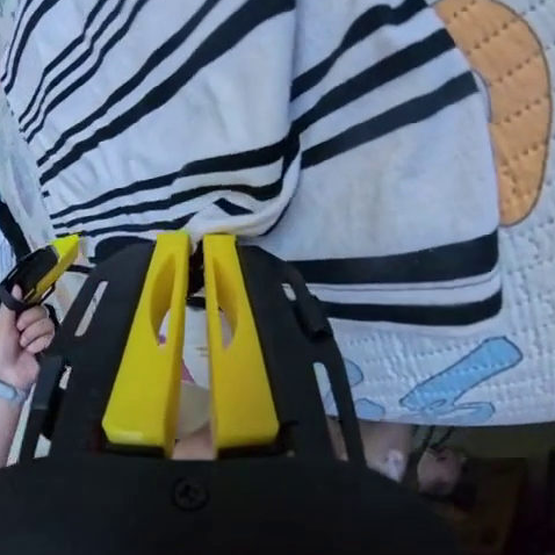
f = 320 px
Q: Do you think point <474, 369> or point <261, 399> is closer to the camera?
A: point <261, 399>
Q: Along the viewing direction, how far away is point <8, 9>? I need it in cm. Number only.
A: 22.5
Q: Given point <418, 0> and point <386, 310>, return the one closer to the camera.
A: point <418, 0>
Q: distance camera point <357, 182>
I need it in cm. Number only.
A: 11.6
